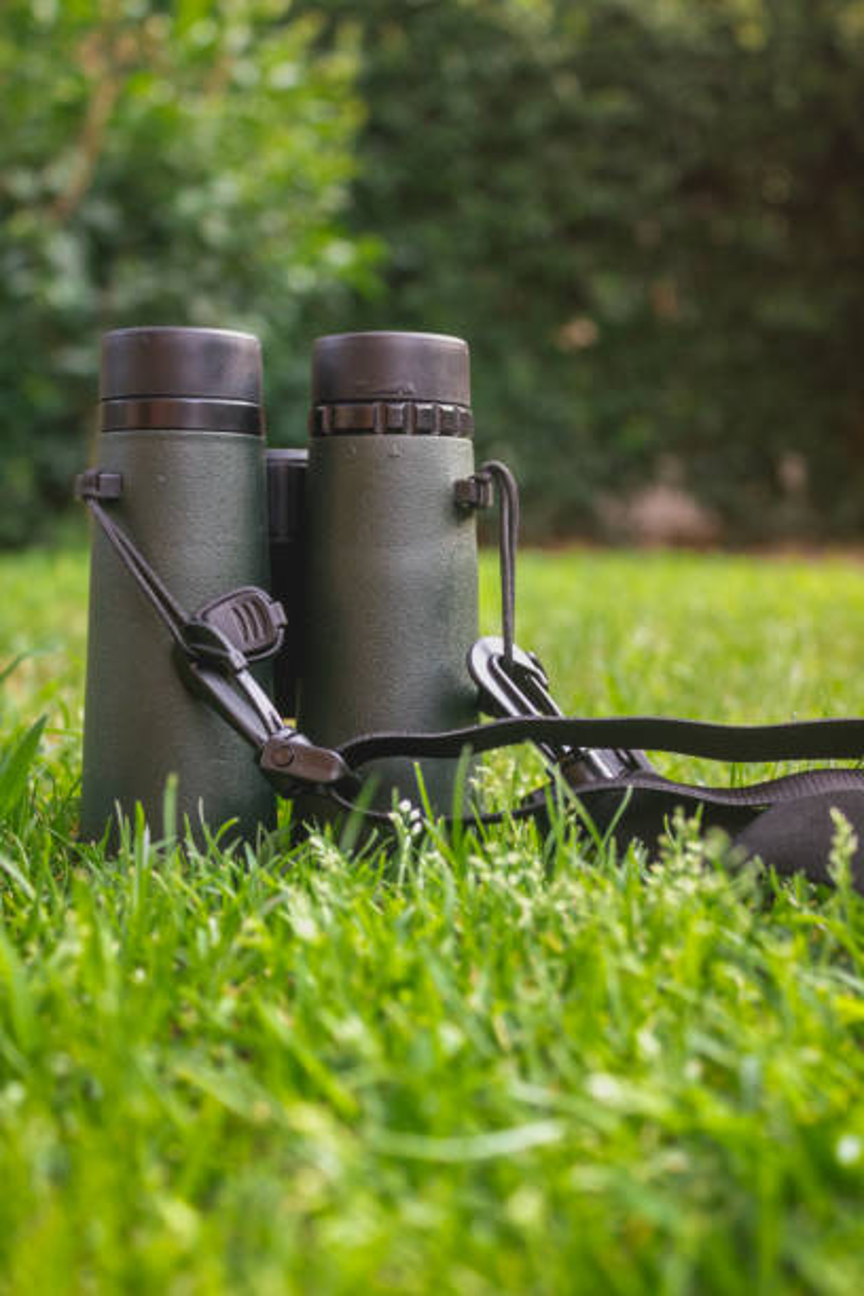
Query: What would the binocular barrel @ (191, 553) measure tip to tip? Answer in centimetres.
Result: 13.9 cm.
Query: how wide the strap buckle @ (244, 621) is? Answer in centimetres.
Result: 2.5 cm.
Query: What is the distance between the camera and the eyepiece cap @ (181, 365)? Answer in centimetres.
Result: 49.4 cm.
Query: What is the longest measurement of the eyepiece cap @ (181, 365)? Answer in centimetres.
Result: 4.4 cm.
